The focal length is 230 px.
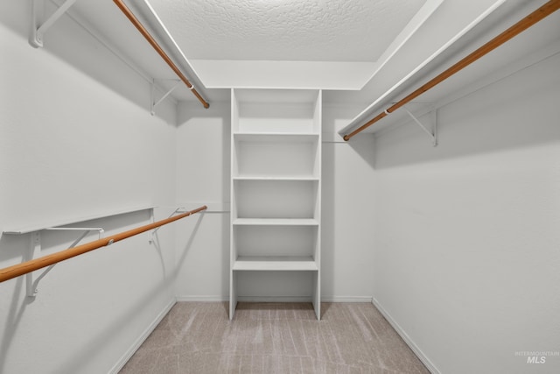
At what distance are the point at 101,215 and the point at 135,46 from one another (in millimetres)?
1015

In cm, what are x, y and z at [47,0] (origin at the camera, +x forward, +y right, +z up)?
(98, -99, 79)

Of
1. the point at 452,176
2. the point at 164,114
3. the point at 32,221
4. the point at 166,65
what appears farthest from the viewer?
the point at 164,114

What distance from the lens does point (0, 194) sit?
0.82 m

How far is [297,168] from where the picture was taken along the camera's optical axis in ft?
7.70

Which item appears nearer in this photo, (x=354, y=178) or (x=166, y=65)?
(x=166, y=65)

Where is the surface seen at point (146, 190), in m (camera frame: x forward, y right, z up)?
(1.76, -1.02, -0.03)

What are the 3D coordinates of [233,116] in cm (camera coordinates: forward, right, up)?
(201, -41, 62)

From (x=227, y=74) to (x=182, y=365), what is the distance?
2.46m

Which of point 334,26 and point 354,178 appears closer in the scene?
point 334,26

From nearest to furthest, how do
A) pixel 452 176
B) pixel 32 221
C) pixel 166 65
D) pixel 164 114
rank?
pixel 32 221, pixel 452 176, pixel 166 65, pixel 164 114

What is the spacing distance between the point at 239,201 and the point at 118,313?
1247mm

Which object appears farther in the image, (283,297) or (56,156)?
(283,297)

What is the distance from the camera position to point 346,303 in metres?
2.36

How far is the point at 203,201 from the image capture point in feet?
7.75

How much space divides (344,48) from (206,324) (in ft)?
9.00

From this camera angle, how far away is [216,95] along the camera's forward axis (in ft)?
7.16

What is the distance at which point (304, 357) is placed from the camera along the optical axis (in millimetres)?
1612

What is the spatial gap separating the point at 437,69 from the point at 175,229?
2394 mm

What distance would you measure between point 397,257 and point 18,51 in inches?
98.9

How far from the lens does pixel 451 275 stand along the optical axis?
1.34 m

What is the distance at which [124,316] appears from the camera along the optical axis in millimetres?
1514

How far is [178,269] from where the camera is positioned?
92.5 inches
